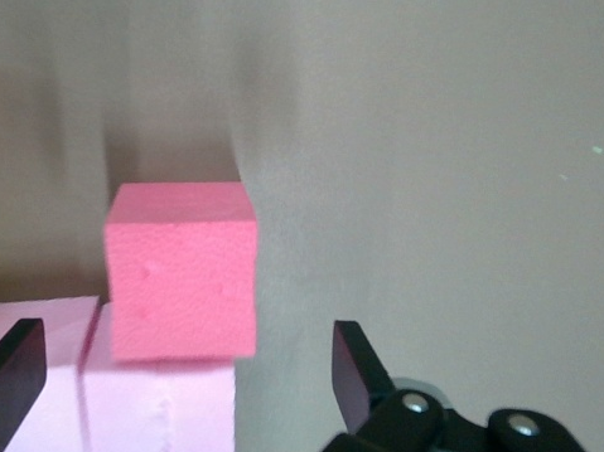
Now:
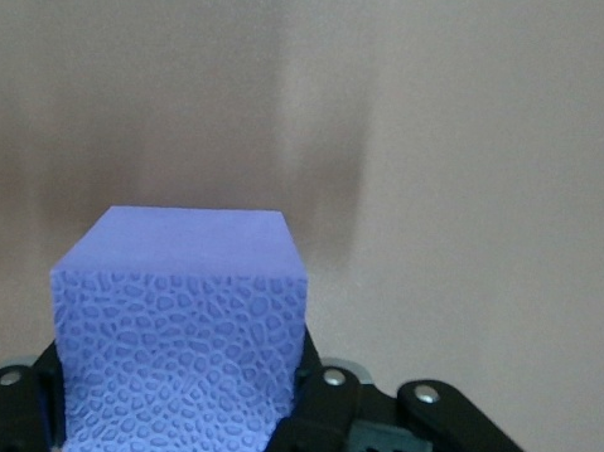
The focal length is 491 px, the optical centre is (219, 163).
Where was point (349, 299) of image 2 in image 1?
[294, 84]
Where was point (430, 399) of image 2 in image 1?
on the gripper
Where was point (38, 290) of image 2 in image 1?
[63, 103]
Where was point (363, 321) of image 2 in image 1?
[306, 100]
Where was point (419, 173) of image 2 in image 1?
out of view
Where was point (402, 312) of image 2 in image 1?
[334, 91]
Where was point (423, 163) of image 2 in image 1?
out of view
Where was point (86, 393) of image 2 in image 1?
moved
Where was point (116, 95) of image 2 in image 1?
out of view
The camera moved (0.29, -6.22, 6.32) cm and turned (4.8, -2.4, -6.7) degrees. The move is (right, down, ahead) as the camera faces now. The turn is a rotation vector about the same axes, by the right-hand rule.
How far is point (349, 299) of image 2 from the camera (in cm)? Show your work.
In image 1: (294, 84)
Lens distortion: small
Corrected for the turn = (294, 84) rotated by (-4.8, 2.4, 6.7) degrees = (321, 136)
Disparity in y = 136 - 299 = -163 px
Pixels from centre = 136 - 163 = -27 px
Depth = (focal length * move down - pixels from centre * move ahead) / disparity = (491 * (-6.22) - (-27) * 6.32) / (-163) = (-3054.02 - (-170.64)) / (-163) = -2883.38 / (-163) = 17.7 cm
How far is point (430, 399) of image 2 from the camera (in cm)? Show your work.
In image 1: it moves with the camera, so can't triangulate
Estimated depth: about 10.3 cm
